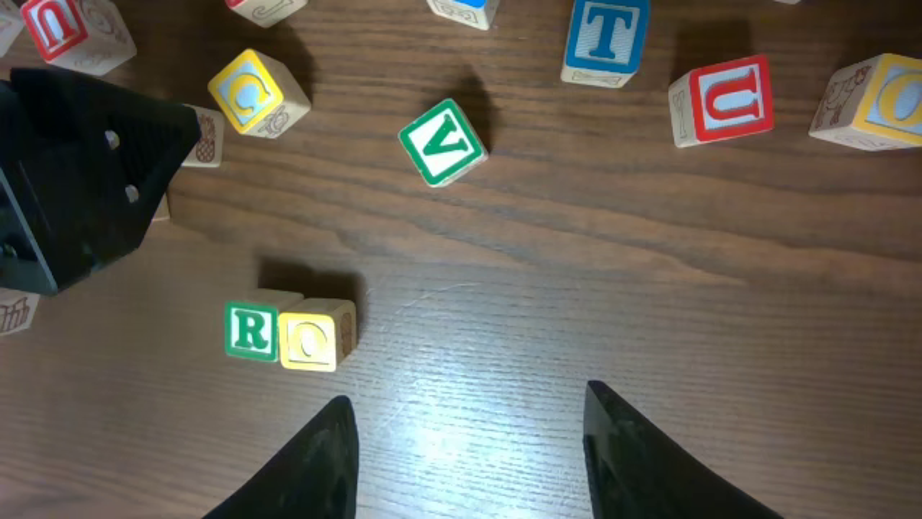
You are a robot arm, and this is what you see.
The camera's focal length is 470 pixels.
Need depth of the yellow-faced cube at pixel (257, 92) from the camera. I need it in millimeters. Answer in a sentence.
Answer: The camera sees the yellow-faced cube at pixel (257, 92) at a depth of 221 millimeters.
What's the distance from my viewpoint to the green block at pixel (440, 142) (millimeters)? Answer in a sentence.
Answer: The camera sees the green block at pixel (440, 142) at a depth of 211 millimeters.
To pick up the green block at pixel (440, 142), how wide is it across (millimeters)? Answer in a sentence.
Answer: Measured across, the green block at pixel (440, 142) comes to 30 millimeters.
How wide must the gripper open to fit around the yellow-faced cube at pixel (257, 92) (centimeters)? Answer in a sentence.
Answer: Edge to edge, the yellow-faced cube at pixel (257, 92) spans 3.8 centimeters.
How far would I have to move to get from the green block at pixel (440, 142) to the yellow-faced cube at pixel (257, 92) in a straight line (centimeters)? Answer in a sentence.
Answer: Taking depth into account, the green block at pixel (440, 142) and the yellow-faced cube at pixel (257, 92) are 9.1 centimeters apart.
